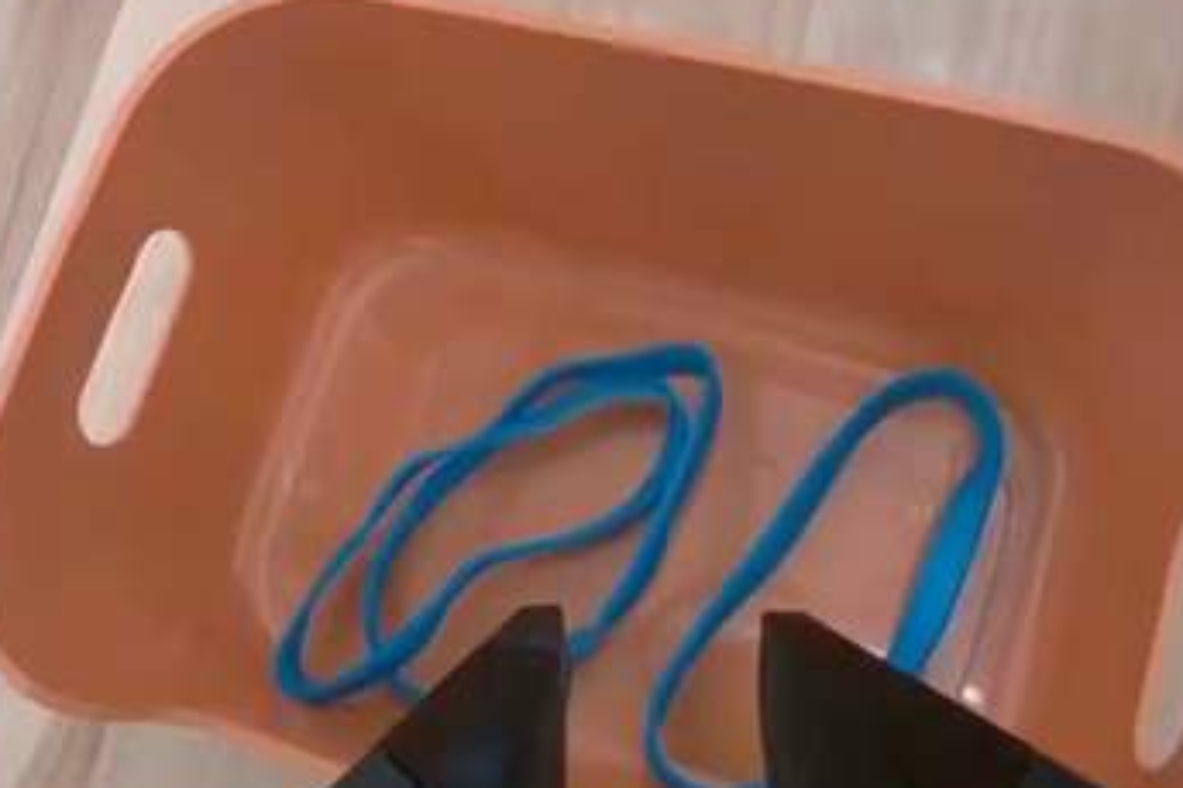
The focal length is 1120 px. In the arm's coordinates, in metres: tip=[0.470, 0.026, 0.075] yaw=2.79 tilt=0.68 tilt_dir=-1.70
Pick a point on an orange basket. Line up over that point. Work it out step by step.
Orange basket: pixel (476, 190)
Going straight down, the gripper lands at: (706, 720)
Gap right in the image ≈ -0.034 m
Gap up in the image ≈ 0.084 m
Image right, in the arm's axes = (cos(yaw), sin(yaw)) = (cos(2.79), sin(2.79)) = (-0.939, 0.344)
Image up, in the arm's axes = (-sin(yaw), cos(yaw)) = (-0.344, -0.939)
Move = gap right × image right + gap up × image up = -0.034 × (-0.939, 0.344) + 0.084 × (-0.344, -0.939) = (0.003, -0.091) m
Target = tip + move = (0.470, 0.026) + (0.003, -0.091) = (0.473, -0.065) m
Length of the move = √(0.003² + (-0.091)²) = 0.091 m
Lined up already (within 0.02 m)? 0.091 ≥ 0.02, so no
